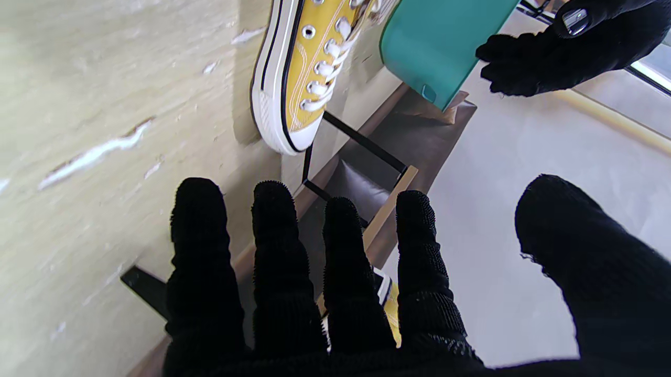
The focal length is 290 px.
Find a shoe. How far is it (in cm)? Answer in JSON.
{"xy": [315, 26], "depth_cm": 21.1}
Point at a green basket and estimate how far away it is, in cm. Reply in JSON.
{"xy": [436, 29], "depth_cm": 40.4}
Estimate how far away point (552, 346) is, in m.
0.509
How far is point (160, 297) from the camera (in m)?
0.251
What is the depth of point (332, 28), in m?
0.216
